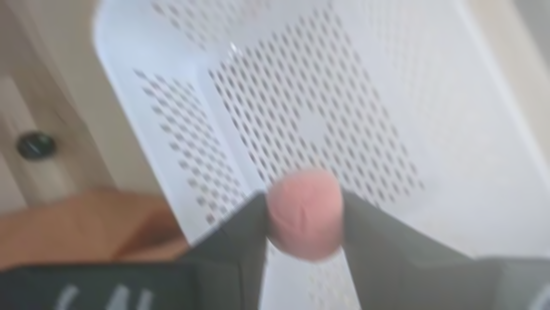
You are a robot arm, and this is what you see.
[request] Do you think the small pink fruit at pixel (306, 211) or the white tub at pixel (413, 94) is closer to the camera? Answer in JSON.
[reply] {"answer": "small pink fruit"}
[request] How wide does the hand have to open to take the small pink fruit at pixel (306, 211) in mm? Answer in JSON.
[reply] {"answer_mm": 24}
